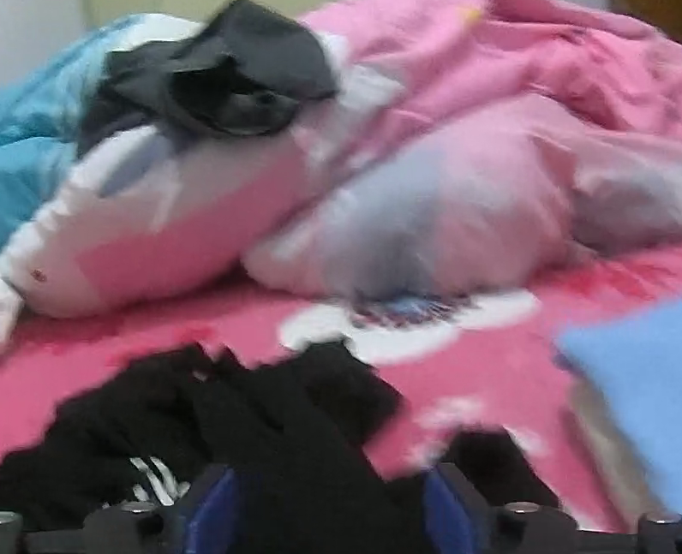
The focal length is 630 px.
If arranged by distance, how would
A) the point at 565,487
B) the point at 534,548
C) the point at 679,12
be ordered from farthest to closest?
the point at 679,12 > the point at 565,487 > the point at 534,548

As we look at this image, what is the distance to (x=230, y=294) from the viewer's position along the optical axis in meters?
0.744

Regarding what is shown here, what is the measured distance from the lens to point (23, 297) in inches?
28.67

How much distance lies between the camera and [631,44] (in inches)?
36.12

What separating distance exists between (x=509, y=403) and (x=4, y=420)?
1.378ft

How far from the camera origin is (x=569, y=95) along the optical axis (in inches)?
35.09

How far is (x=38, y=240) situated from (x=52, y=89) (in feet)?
1.025

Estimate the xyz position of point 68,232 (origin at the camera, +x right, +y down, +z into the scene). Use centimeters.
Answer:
(-29.1, -5.1, 64.5)

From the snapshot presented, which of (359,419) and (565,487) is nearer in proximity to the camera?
(565,487)

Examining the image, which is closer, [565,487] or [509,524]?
[509,524]

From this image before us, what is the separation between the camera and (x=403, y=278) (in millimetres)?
606

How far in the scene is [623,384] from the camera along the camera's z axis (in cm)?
25.5

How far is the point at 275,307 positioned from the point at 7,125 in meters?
0.556

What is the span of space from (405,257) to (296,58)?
0.816 ft

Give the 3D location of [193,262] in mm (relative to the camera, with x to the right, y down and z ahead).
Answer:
(-162, -17, 694)

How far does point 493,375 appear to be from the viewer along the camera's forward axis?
0.435m

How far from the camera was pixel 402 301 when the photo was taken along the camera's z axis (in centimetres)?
61.5

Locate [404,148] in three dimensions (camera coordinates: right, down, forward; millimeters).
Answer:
(72, -146, 719)

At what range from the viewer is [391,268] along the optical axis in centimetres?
60.6

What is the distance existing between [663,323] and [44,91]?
0.880 metres

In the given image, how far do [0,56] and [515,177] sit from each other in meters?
1.881

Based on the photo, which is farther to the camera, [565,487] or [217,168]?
[217,168]

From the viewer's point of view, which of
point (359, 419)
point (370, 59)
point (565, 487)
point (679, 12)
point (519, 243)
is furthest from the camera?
point (679, 12)
